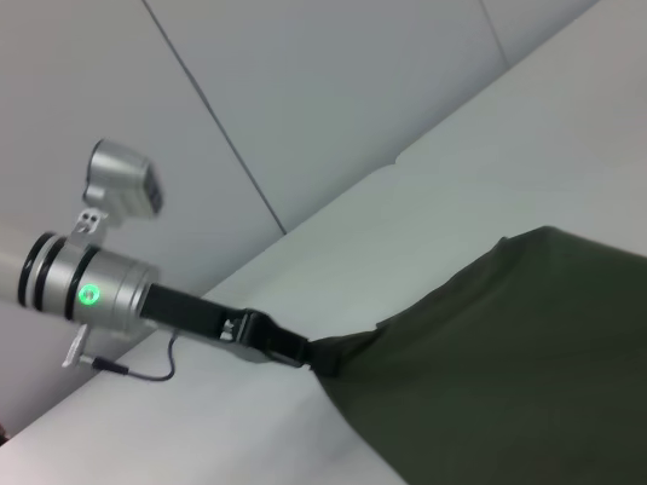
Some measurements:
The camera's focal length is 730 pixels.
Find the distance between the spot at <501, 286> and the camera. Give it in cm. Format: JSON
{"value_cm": 55.7}

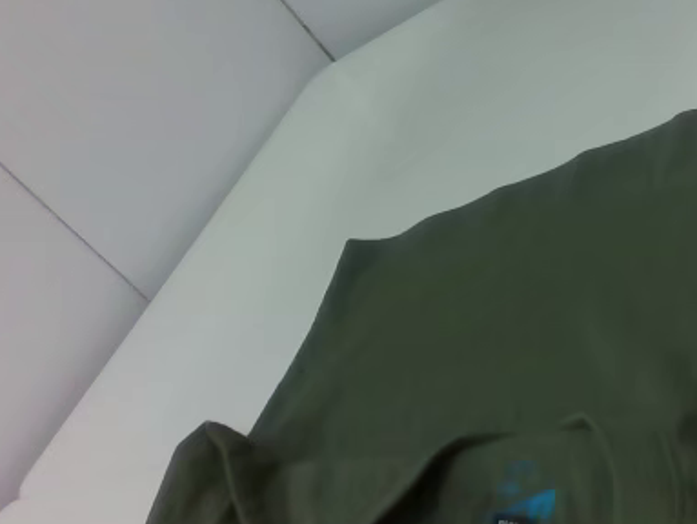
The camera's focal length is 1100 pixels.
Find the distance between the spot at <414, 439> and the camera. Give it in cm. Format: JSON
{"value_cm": 54.4}

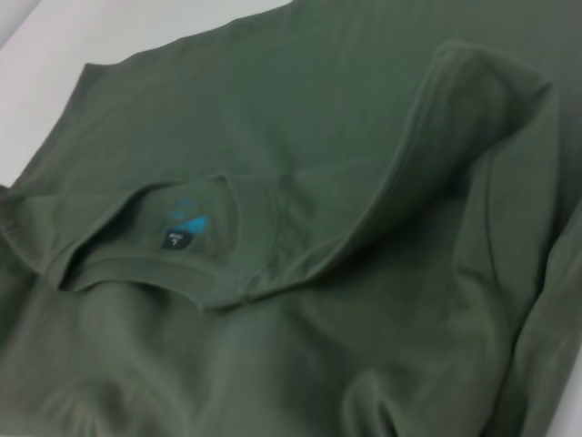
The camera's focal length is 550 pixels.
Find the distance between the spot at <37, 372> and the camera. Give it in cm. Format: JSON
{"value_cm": 35.4}

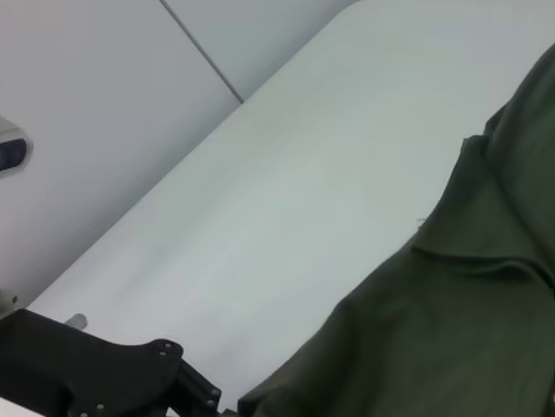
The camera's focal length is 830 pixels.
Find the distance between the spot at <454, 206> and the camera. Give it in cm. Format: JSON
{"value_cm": 45.9}

